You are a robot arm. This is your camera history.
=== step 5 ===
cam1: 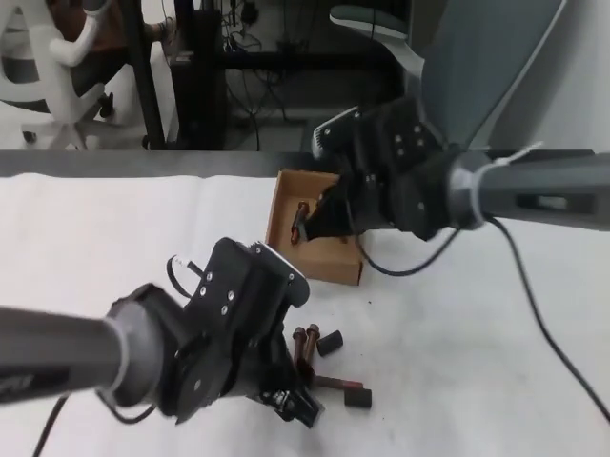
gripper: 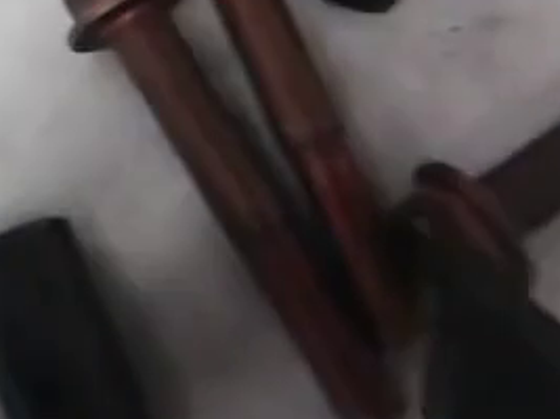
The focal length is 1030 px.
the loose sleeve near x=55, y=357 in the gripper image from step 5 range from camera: 13.5 centimeters
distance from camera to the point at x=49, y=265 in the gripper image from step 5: 13.9 centimeters
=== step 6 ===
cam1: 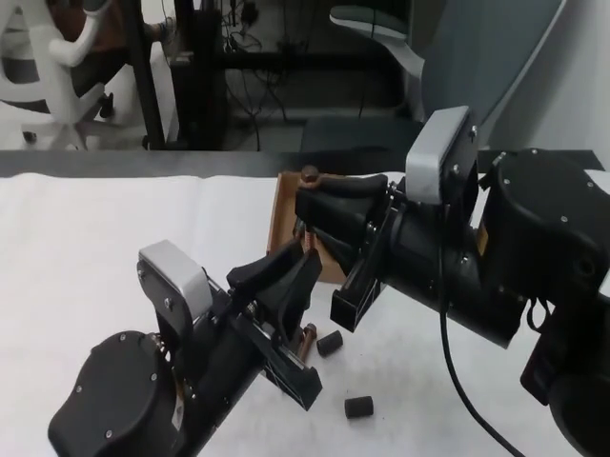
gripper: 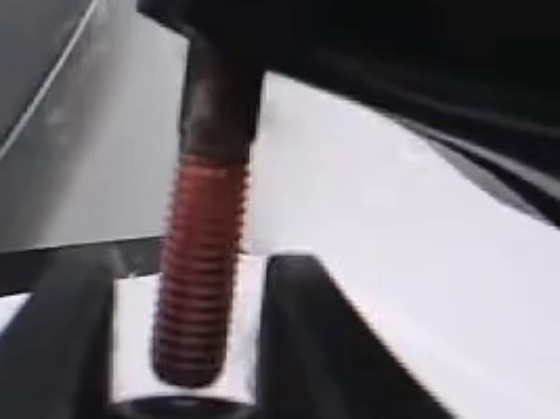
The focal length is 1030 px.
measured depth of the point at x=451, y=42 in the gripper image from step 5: 15.7 centimeters
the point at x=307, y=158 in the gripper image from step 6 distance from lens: 83.3 centimeters
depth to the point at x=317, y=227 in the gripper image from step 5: 14.5 centimeters
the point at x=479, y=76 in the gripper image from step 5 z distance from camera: 15.7 centimeters
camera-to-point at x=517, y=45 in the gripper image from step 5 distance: 15.8 centimeters
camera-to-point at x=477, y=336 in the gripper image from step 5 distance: 11.8 centimeters
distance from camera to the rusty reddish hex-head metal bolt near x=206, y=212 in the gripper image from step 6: 11.0 centimeters
